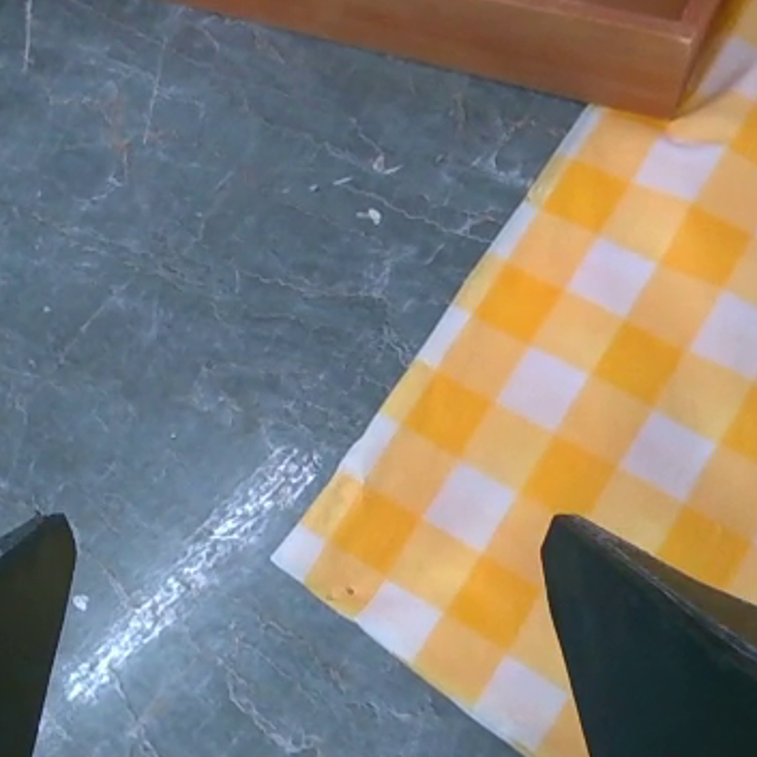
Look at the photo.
Query: Would the cloth at <625, 369> appear on the left or right if this photo were shown unmirrored? Return JSON.
Result: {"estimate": "right"}
Query: If I poke the cloth at <625, 369> on its left side, will it slide toward the centre of the photo? Return JSON.
Result: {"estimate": "no"}
